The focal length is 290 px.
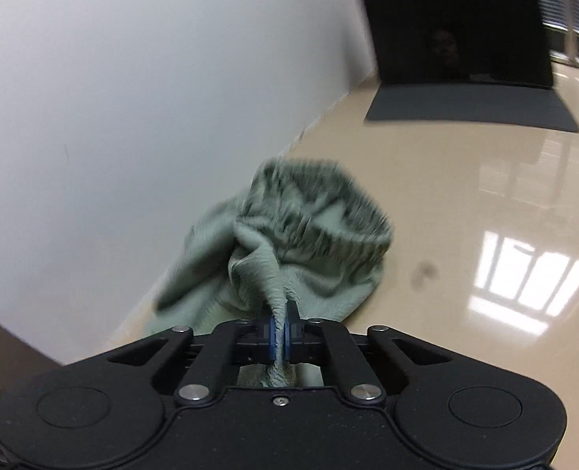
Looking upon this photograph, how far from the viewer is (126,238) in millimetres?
257

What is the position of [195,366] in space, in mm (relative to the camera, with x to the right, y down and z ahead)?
(-23, 32, 64)

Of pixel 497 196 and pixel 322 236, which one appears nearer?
pixel 322 236

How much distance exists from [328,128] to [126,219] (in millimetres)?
275

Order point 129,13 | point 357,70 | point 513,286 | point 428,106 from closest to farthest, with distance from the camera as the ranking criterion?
point 513,286 → point 129,13 → point 428,106 → point 357,70

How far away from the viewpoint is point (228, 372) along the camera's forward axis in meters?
0.069

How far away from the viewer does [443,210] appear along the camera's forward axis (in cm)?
21.6

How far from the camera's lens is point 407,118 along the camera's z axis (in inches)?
12.53

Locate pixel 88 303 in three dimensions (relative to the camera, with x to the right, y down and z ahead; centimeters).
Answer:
(-20.2, 7.0, 23.8)

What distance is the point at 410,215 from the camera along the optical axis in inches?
8.95

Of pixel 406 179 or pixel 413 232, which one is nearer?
pixel 413 232

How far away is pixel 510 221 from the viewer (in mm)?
182

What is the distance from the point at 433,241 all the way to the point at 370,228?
70 mm

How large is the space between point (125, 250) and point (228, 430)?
264mm

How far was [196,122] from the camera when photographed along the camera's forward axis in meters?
0.276

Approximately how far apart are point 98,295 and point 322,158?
287 mm

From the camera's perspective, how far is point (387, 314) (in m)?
0.182

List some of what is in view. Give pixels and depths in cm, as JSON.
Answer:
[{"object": "glossy beige tabletop", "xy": [462, 223], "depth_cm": 20.1}]
